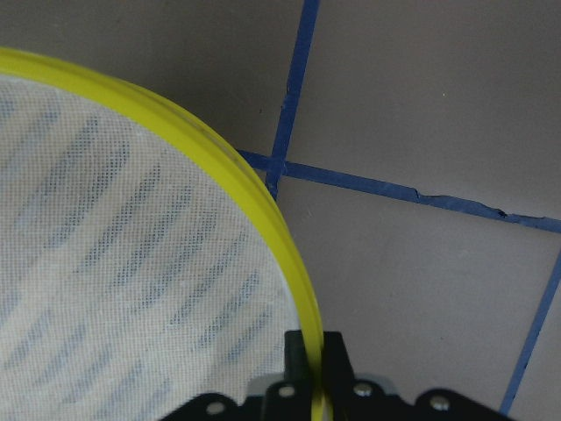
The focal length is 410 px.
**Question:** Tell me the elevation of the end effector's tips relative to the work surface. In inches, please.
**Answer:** About 5.2in.

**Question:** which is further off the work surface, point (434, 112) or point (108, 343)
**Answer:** Point (108, 343).

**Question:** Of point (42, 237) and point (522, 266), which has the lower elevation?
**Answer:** Point (522, 266).

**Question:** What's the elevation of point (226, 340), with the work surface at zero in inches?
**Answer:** About 4.5in.

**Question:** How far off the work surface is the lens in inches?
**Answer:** About 10.7in.

